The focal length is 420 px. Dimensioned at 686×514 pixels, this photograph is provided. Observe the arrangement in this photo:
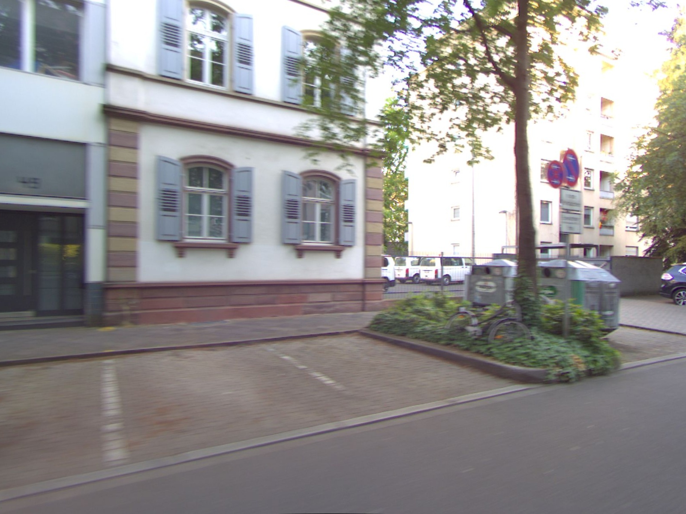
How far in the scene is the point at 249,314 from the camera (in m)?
10.4

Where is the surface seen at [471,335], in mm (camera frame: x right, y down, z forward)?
(2158, 1276, 7155)

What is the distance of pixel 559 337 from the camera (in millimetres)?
6501

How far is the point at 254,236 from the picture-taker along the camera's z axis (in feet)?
34.6

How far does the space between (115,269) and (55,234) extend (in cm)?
181

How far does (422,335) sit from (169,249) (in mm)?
5867

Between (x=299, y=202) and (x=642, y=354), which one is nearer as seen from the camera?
(x=642, y=354)

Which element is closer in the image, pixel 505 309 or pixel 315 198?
pixel 505 309

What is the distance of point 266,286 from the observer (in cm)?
1073

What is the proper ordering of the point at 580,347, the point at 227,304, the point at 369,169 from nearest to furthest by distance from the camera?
the point at 580,347, the point at 227,304, the point at 369,169

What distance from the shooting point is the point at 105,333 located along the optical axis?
26.4ft

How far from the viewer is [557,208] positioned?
6.50 m

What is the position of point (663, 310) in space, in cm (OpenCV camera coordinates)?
(1030, 164, 1377)

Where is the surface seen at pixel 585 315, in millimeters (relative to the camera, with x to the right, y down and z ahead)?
(3953, 915, 6987)

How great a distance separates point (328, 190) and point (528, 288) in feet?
21.0

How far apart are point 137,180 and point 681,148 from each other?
54.8 ft

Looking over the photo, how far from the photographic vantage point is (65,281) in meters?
9.43

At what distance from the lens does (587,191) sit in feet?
108

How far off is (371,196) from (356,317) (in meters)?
3.63

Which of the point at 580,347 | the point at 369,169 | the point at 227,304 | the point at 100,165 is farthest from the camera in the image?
the point at 369,169

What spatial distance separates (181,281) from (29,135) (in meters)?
4.01

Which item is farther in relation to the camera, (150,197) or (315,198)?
(315,198)

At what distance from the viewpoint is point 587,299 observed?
28.2 feet
